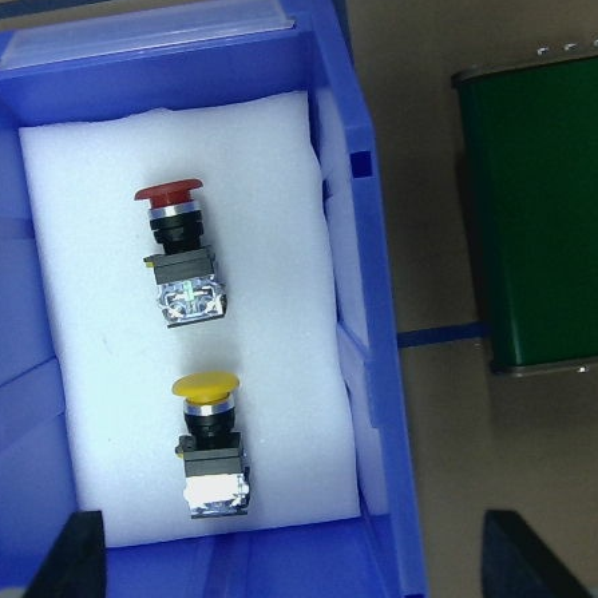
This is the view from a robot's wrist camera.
**Question:** Suppose the yellow-capped button @ 204,388 stays put and the gripper edges left from the camera's view. Does the gap between them shrink?
**Answer:** yes

**Question:** If the red-capped button @ 165,194 switched sides relative to the gripper, would it end up on the camera's right?
**Answer:** yes

